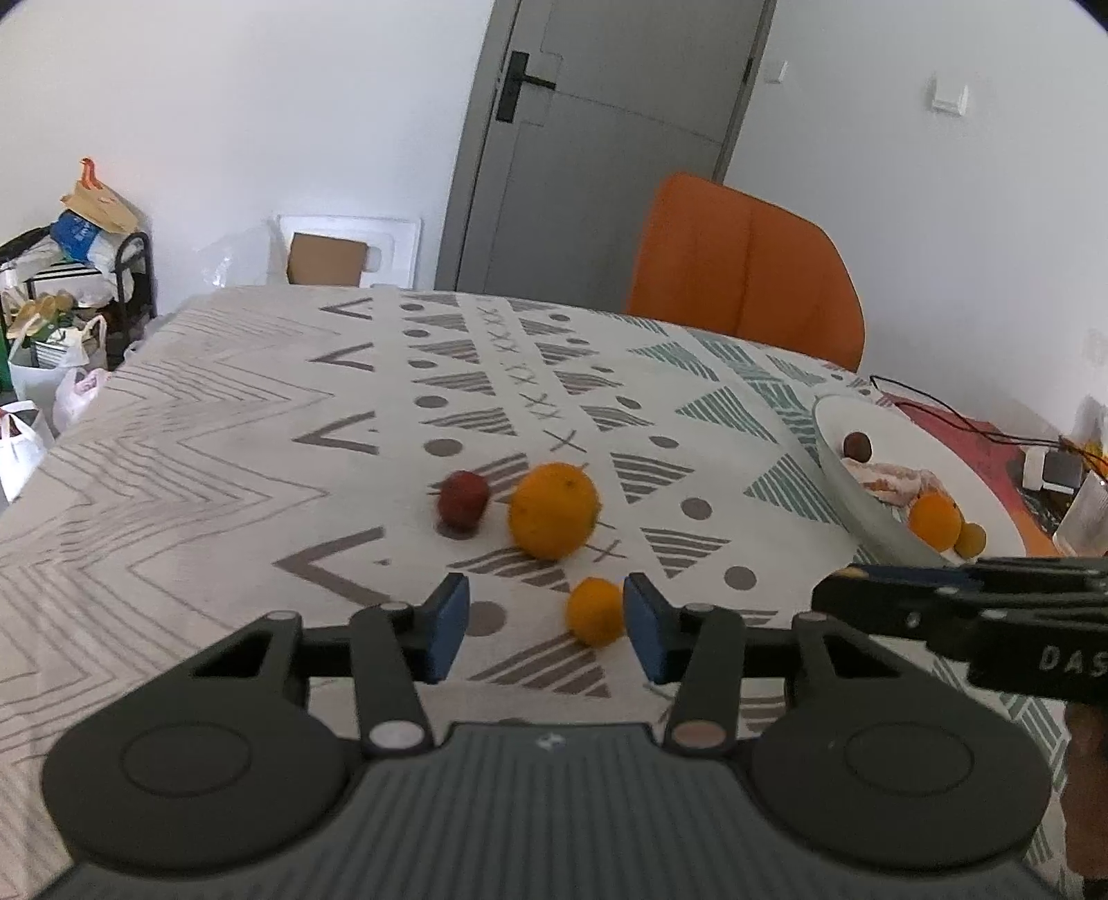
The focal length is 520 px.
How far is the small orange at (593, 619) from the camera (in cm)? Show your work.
True span ≈ 2.6 cm
Edge pixels: (591, 576), (596, 648)
Span in the image = √((596 − 591)² + (648 − 576)²) = 72 px
Distance from the camera = focal length × true span / span in the image = 520 × 2.6 / 72 = 18.8 cm
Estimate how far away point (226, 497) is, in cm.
18.9
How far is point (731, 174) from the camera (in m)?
1.479
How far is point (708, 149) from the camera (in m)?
1.452
